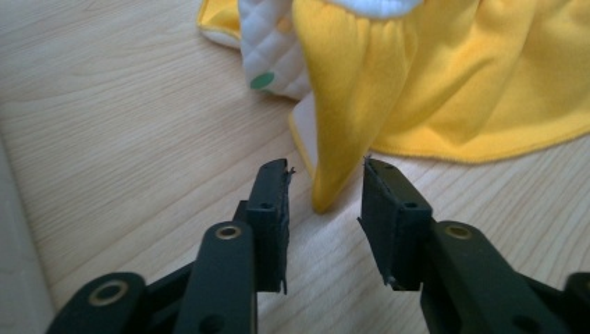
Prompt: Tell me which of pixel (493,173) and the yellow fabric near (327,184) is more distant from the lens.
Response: Pixel (493,173)

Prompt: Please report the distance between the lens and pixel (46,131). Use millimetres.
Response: 145 millimetres

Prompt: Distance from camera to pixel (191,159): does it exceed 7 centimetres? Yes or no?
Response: Yes

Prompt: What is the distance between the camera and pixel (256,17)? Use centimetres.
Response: 11.6 centimetres

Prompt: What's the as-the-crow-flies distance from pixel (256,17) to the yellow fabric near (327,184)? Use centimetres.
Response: 7.1 centimetres

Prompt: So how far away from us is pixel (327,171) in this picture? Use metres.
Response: 0.091 metres

